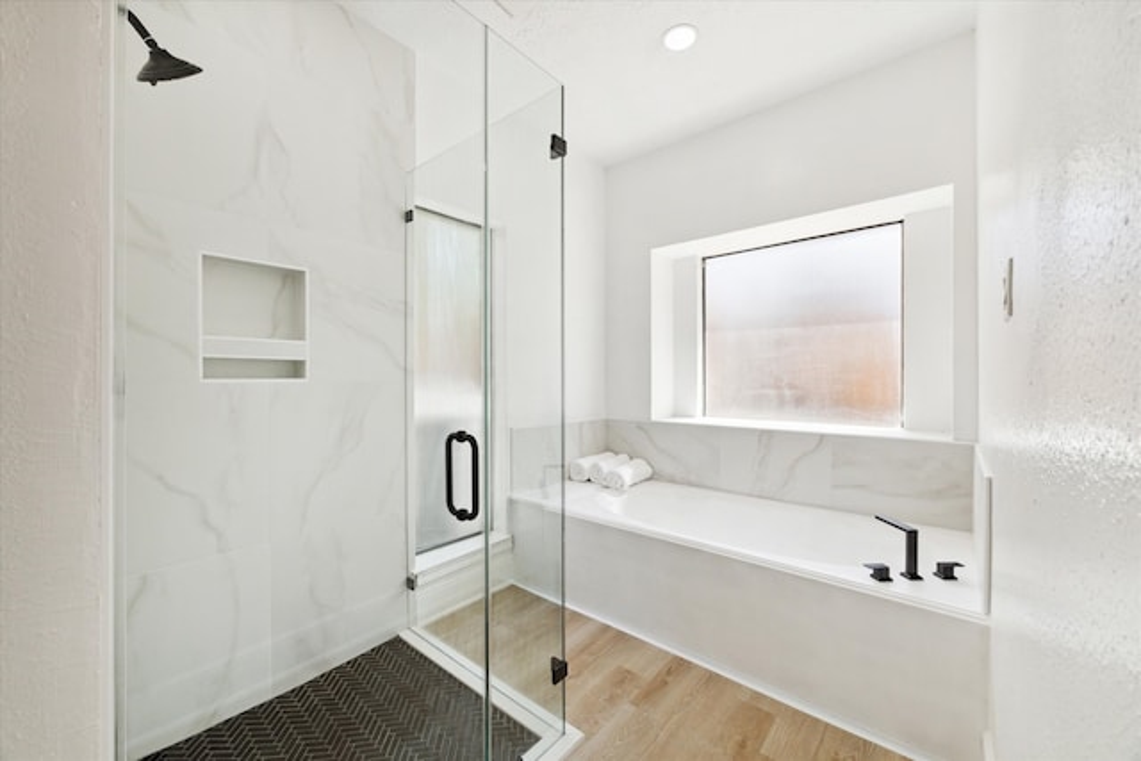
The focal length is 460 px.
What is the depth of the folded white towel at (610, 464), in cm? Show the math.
Edge pixels: (591, 481), (622, 453)
Real size ≈ 25.2 cm
Size in pixels = √((622 − 591)² + (481 − 453)²) = 42 px
Distance from the camera = focal length × real size / size in pixels = 460 × 25.2 / 42 = 276.0 cm
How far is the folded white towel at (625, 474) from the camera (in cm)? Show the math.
Edge pixels: (603, 485), (650, 465)
Real size ≈ 30.3 cm
Size in pixels = √((650 − 603)² + (485 − 465)²) = 51 px
Distance from the camera = focal length × real size / size in pixels = 460 × 30.3 / 51 = 273.3 cm
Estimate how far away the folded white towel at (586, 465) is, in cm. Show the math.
Edge pixels: (568, 469), (615, 456)
Real size ≈ 30.4 cm
Size in pixels = √((615 − 568)² + (469 − 456)²) = 49 px
Distance from the camera = focal length × real size / size in pixels = 460 × 30.4 / 49 = 285.4 cm
